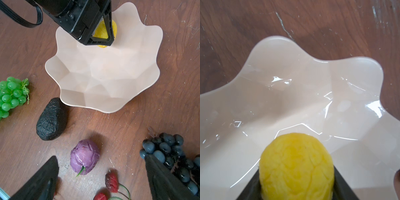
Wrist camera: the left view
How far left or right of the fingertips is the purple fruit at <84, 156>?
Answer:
left 2.9 centimetres
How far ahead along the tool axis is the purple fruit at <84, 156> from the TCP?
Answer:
7.6 centimetres
